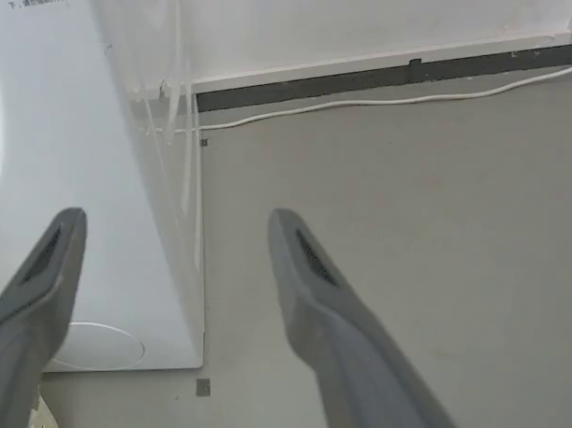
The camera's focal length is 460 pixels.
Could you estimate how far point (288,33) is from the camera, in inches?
around 31.7 in

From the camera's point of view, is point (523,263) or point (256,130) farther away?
point (256,130)

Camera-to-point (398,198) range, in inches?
around 29.0 in

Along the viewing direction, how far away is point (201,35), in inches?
around 30.9 in

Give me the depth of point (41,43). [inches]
around 8.6 in

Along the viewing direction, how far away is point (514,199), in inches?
around 28.8 in

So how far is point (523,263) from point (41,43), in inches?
around 24.6 in

